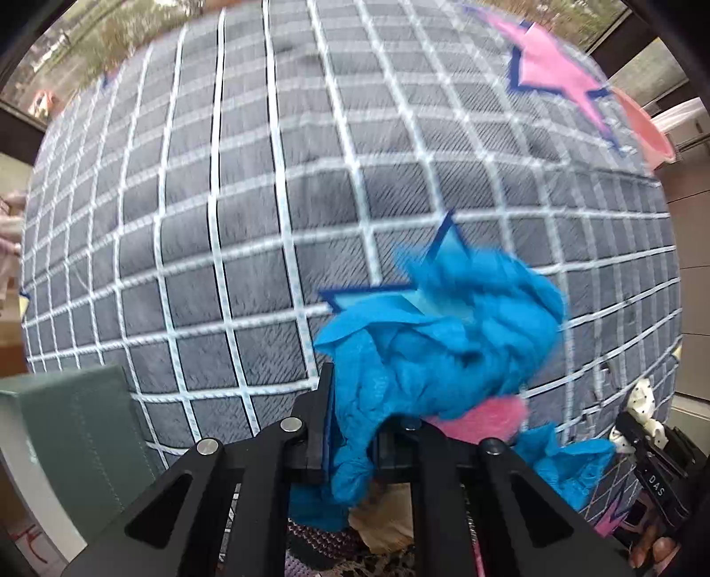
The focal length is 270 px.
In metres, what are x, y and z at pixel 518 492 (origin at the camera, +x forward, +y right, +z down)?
(0.048, 0.045, 0.050)

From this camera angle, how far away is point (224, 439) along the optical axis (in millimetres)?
141

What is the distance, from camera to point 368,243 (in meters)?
0.144

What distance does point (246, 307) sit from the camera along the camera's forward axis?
142 millimetres

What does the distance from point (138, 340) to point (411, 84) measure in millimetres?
259

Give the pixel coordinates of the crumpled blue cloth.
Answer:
(448, 337)

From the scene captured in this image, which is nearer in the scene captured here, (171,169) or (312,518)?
(312,518)

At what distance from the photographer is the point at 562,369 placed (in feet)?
0.475

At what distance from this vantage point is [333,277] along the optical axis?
0.471 feet

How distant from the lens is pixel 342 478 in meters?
0.076

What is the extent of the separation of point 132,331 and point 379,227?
173 mm

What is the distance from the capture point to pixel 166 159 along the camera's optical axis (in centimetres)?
14.3

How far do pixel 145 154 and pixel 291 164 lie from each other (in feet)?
0.414

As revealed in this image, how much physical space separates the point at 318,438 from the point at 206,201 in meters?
0.147

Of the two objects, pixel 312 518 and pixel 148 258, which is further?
pixel 148 258

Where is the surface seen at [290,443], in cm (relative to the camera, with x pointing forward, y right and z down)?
(7.0, -1.7, 4.1)

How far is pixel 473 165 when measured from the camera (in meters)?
0.145
